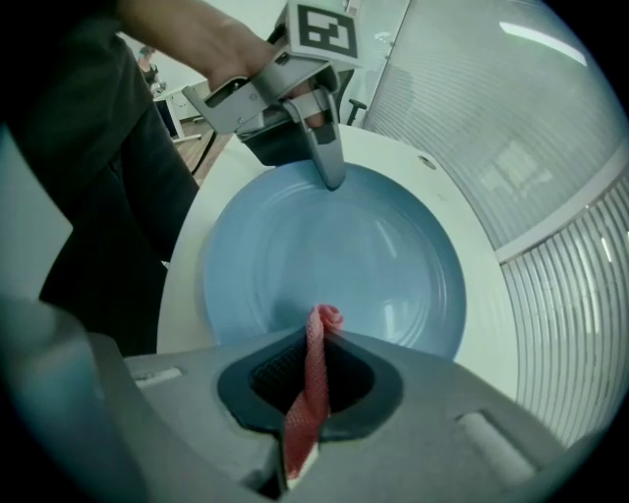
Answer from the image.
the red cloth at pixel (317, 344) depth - 3.5 inches
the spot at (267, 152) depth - 5.7 inches
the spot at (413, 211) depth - 6.7 inches
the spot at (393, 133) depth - 23.5 inches
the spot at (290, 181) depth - 5.9 inches
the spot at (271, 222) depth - 5.6 inches
